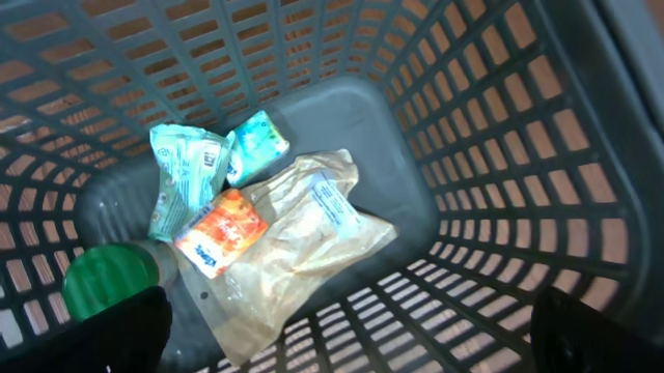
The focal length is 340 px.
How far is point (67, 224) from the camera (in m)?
0.325
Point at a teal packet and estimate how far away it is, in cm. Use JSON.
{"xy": [261, 146], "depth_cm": 34.8}
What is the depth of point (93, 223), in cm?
34.8
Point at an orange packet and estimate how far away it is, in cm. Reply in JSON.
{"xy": [226, 227], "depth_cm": 31.6}
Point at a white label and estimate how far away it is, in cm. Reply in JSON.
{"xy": [344, 218], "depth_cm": 32.7}
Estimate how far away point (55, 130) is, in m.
0.251
